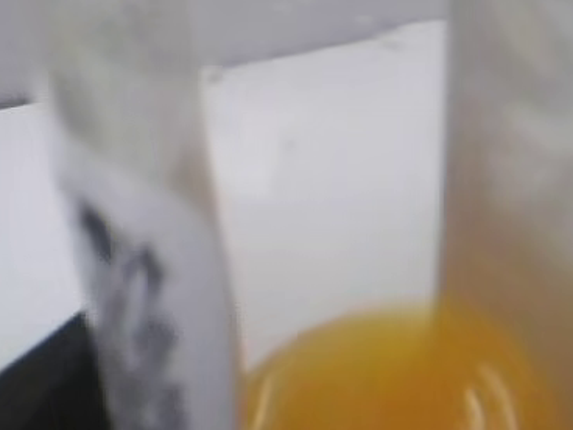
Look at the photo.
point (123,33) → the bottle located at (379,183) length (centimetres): 12
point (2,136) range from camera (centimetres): 27
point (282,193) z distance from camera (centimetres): 24
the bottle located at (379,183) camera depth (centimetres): 25
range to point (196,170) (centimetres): 25
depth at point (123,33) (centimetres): 29
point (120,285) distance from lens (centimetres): 21
